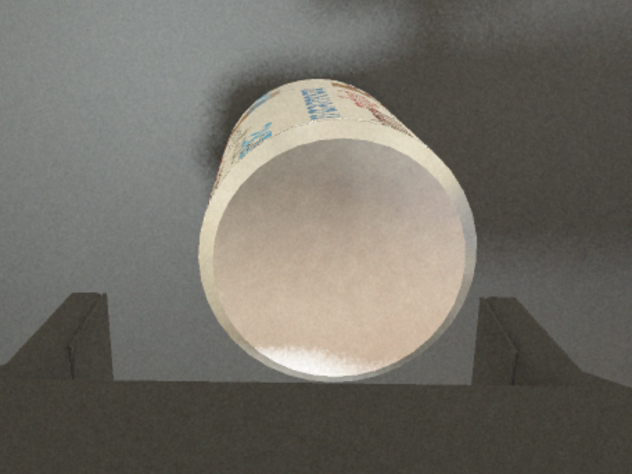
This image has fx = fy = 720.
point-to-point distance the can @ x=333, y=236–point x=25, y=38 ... 16.2 centimeters
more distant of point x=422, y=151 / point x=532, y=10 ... point x=532, y=10
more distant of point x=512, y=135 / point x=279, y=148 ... point x=512, y=135
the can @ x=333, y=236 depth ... 18.6 centimeters
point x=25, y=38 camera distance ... 27.0 centimeters
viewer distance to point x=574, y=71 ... 28.7 centimeters
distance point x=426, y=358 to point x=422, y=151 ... 15.9 centimeters
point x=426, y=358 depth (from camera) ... 32.2 centimeters
